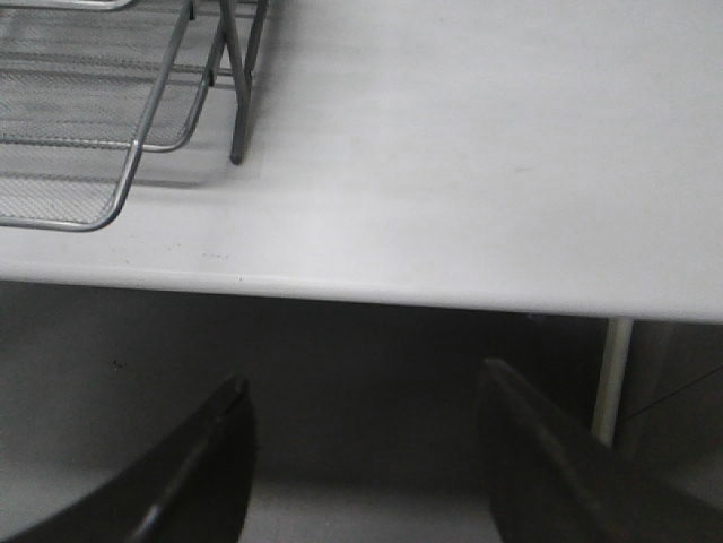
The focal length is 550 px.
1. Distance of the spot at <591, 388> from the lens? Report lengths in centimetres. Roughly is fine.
113 cm
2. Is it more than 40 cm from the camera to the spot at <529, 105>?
Yes
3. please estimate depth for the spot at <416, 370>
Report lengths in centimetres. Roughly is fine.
115 cm
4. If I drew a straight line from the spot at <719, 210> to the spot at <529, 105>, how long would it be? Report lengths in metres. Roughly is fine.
0.18 m
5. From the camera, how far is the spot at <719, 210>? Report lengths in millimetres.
459 mm
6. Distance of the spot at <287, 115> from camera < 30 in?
Yes
